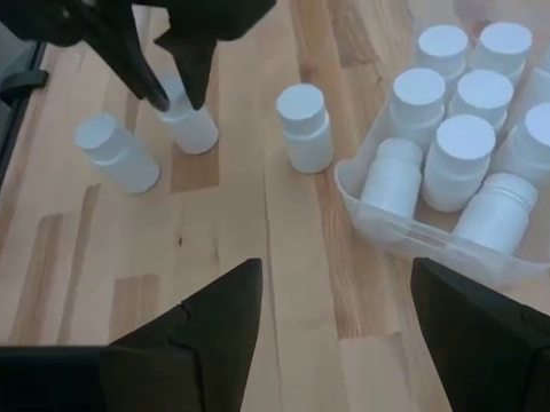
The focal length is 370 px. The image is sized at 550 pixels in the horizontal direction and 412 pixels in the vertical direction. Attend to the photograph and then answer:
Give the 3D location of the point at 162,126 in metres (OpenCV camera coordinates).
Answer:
(-0.115, -0.082, 0.392)

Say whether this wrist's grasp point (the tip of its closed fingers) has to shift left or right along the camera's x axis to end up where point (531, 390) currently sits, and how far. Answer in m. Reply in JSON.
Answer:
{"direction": "right", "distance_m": 0.022}

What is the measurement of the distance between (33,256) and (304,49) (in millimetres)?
333

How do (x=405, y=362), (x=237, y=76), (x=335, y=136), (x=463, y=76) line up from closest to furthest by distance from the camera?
(x=405, y=362)
(x=463, y=76)
(x=335, y=136)
(x=237, y=76)

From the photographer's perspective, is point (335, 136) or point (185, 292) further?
point (335, 136)

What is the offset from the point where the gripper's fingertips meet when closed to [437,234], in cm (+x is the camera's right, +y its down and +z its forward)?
(7.8, -0.2, 10.7)

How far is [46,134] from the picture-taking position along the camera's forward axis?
1.390 feet

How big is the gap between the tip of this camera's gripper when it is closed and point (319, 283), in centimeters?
17.7

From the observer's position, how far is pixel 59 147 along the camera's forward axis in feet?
1.344

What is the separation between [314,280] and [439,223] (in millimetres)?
106

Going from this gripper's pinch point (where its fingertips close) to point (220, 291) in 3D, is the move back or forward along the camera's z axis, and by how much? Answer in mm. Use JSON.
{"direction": "back", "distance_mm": 26}

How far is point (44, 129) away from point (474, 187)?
1.433ft

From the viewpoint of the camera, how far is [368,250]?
0.282m

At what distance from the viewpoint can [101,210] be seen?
0.358 m

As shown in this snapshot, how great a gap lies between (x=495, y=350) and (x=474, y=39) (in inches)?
15.30

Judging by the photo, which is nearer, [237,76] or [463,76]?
[463,76]

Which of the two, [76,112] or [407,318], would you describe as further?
[76,112]

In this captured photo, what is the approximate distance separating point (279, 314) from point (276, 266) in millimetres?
38

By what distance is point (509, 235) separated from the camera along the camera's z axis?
22.3 cm

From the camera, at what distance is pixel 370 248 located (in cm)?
28.3

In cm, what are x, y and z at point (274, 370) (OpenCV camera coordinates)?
(0.0, 11.5, 25.8)

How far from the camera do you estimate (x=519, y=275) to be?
221 mm

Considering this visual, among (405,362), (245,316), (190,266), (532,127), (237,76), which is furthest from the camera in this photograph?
(237,76)

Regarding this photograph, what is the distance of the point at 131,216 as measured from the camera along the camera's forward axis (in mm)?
347

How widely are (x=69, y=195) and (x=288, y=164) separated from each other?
217 millimetres

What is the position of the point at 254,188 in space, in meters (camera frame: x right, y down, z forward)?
(-0.017, -0.016, 0.332)

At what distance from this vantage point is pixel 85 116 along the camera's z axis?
0.425m
